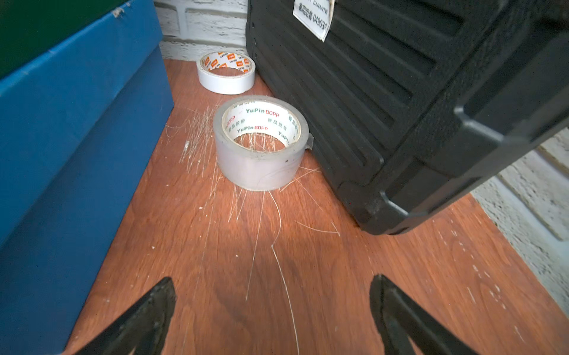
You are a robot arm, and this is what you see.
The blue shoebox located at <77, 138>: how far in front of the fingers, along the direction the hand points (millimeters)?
49 millimeters.

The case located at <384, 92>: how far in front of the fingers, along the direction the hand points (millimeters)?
76 millimeters.

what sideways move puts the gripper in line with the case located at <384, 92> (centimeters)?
Right by 6.9 centimeters.

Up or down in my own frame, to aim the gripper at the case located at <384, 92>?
Up.

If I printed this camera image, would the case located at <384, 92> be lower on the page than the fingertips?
No.

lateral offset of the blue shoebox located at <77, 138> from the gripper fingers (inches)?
Left by 4.6 inches.

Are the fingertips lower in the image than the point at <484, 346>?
No.

